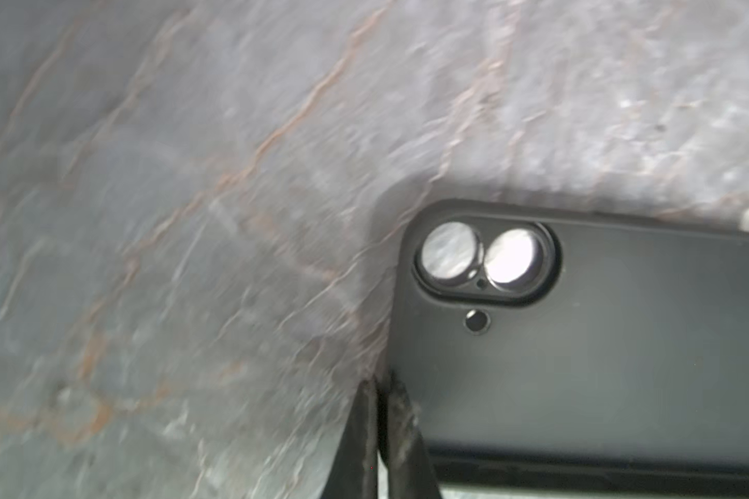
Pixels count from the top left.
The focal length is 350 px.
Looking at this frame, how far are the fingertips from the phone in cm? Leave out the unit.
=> 7.0
